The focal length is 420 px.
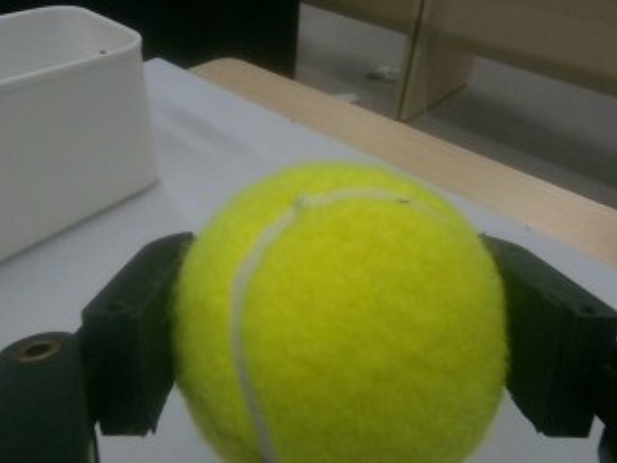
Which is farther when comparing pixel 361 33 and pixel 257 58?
pixel 361 33

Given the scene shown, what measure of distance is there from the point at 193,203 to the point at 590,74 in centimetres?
145.7

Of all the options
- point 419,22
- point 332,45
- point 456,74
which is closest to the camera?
point 419,22

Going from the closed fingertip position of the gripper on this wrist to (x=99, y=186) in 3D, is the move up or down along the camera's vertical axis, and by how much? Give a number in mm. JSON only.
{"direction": "up", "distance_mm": 36}

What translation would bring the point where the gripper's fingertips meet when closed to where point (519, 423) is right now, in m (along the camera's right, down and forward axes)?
(0.085, 0.073, 0.067)

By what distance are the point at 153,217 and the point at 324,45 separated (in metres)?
2.40

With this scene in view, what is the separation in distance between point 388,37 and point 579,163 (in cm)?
135.8

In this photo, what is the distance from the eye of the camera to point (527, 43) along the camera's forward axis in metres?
1.38

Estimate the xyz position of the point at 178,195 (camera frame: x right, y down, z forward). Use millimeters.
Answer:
(-88, -24, 278)

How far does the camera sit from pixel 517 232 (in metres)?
0.27

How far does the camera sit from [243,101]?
386 millimetres

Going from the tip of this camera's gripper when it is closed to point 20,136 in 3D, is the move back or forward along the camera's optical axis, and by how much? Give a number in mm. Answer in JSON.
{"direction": "forward", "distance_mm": 84}

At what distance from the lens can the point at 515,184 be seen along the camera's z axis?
1.126 ft

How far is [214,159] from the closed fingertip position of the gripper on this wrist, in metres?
0.22

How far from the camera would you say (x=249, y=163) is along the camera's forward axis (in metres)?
0.31

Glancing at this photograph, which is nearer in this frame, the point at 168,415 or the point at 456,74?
the point at 168,415

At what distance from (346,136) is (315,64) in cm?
197.4

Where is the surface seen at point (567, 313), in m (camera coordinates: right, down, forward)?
(0.043, 0.014, 0.071)

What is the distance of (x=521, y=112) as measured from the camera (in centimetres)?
191.3

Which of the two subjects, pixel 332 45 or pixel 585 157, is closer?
pixel 585 157

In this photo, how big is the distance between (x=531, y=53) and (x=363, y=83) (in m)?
0.81

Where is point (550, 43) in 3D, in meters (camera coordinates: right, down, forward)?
(0.757, -0.590, 1.336)

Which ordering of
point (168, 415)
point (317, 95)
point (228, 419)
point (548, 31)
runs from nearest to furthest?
point (228, 419) → point (168, 415) → point (317, 95) → point (548, 31)

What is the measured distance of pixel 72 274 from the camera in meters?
0.22

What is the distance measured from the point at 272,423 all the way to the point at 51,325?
0.597 feet

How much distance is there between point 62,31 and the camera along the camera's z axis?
26.6 centimetres

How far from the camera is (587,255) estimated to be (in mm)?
257
